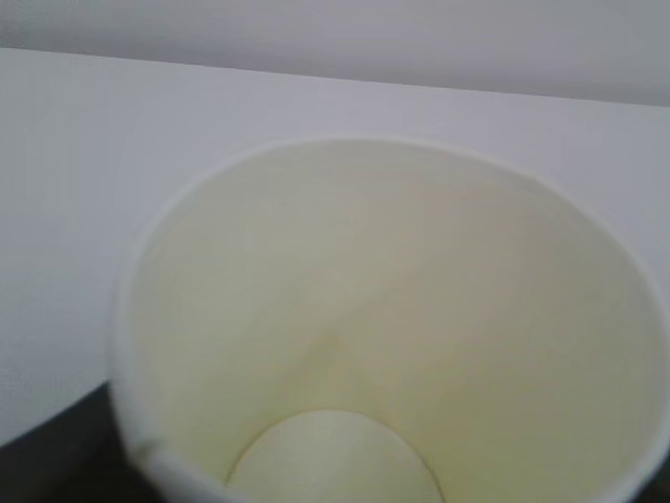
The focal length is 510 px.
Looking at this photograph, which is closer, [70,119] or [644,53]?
[70,119]

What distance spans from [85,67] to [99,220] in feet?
0.497

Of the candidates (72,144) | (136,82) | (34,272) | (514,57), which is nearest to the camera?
(34,272)

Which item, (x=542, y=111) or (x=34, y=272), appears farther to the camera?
(x=542, y=111)

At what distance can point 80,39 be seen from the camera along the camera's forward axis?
1.138 feet

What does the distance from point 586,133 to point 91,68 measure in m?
0.306

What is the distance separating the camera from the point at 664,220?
25.8 centimetres

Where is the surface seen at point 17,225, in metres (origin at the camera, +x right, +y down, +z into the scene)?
(-0.122, -0.003, 0.200)

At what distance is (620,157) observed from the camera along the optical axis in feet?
1.001

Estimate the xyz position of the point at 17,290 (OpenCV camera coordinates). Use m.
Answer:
(-0.107, 0.019, 0.175)

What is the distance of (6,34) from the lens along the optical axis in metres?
0.342

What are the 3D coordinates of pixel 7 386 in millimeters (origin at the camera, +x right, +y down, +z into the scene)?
(-93, 43, 148)

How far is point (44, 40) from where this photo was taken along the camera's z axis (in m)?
0.347

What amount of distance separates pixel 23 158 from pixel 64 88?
0.074m

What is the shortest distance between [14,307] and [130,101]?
15.3cm

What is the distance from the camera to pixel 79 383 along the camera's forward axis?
15.1 centimetres

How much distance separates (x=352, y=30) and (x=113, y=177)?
0.641ft

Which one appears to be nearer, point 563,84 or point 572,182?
point 572,182

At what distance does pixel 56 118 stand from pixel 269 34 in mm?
150

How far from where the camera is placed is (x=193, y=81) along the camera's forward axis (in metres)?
0.316

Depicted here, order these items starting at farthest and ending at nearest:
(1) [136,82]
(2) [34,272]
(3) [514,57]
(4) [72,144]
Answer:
(3) [514,57]
(1) [136,82]
(4) [72,144]
(2) [34,272]

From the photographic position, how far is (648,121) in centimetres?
35.0

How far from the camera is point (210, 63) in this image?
1.185 ft
